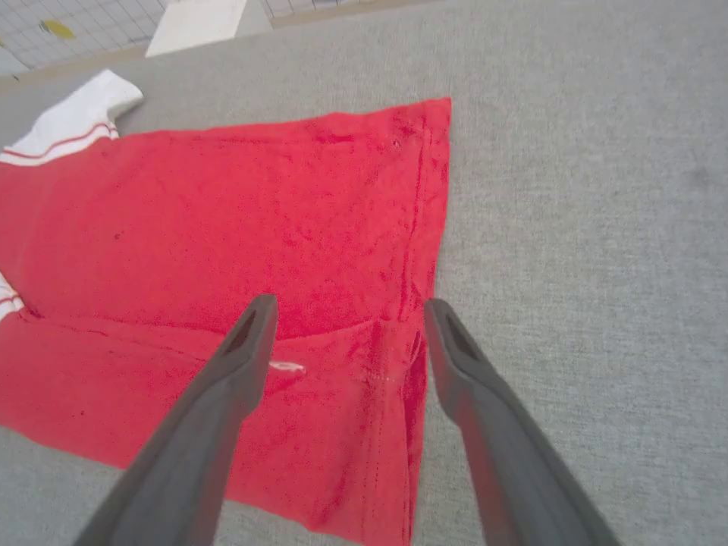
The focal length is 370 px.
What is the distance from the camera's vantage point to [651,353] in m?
0.172

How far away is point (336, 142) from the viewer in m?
0.244

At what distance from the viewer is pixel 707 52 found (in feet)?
0.736

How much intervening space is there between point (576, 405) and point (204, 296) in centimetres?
20.6

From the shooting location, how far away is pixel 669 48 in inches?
9.08

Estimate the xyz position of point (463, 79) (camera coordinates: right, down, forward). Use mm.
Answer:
(66, -129, 252)

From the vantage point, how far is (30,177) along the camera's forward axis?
0.305 meters

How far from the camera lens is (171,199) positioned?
26.1 centimetres

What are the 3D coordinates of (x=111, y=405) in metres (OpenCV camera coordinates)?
(-0.155, 0.082, 0.219)

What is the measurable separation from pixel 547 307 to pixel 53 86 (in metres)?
0.538

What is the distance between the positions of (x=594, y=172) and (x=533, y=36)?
11.7 cm

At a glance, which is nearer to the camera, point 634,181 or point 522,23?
point 634,181

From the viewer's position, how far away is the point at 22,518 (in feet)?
0.725

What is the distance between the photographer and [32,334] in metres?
0.247

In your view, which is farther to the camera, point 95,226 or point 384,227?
point 95,226

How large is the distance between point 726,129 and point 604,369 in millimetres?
149

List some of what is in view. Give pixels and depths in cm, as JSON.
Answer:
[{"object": "garment", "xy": [230, 227], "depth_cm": 24.1}]

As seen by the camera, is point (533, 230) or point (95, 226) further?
point (95, 226)
